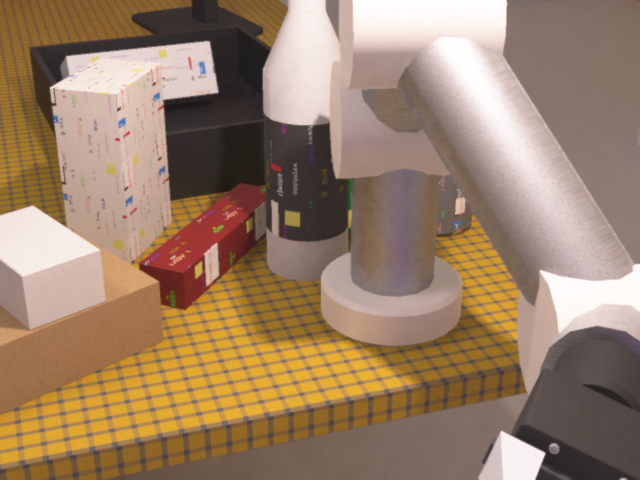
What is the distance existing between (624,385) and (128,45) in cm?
101.8

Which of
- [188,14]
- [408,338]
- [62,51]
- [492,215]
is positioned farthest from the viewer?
[188,14]

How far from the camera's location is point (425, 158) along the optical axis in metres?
0.743

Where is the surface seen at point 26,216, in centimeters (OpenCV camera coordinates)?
(-23.3, -1.9, 78.1)

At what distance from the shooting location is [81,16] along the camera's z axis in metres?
1.785

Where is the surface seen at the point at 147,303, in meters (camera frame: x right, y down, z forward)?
(-0.137, 0.050, 0.780)

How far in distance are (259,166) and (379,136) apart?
1.217 ft

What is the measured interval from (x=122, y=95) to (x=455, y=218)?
34.1cm

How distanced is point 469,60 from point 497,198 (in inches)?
3.58

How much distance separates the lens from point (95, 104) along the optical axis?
2.821 feet

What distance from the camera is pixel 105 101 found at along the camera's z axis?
0.856 meters

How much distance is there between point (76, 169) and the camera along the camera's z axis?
35.21 inches

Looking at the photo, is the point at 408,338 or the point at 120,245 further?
the point at 120,245

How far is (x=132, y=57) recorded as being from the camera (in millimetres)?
1249

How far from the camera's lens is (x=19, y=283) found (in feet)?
2.299

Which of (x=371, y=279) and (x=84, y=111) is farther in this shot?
(x=84, y=111)

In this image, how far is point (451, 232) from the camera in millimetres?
975

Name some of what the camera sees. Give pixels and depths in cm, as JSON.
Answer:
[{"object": "box", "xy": [46, 269], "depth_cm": 70.5}]
